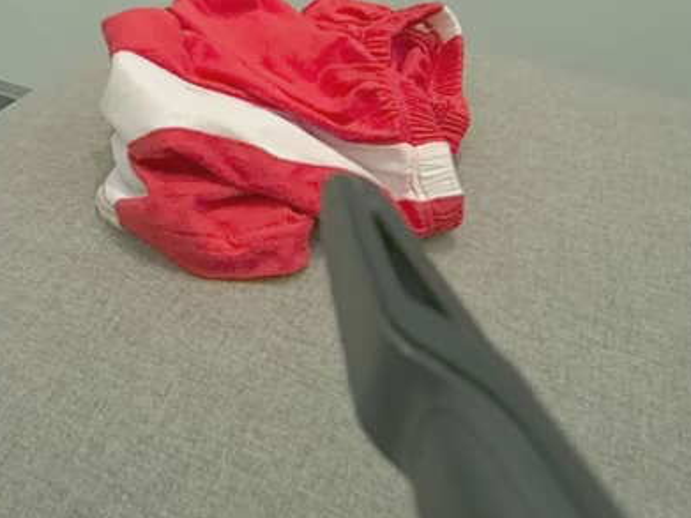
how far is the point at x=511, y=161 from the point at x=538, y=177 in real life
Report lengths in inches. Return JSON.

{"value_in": 0.6}

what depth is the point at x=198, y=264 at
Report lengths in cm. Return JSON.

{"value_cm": 31.1}

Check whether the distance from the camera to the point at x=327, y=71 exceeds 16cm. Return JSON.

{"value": true}

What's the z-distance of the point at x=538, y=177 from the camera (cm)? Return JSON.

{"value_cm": 41.6}

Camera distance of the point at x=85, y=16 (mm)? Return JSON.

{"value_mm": 940}

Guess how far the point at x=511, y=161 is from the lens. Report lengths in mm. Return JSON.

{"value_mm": 424}

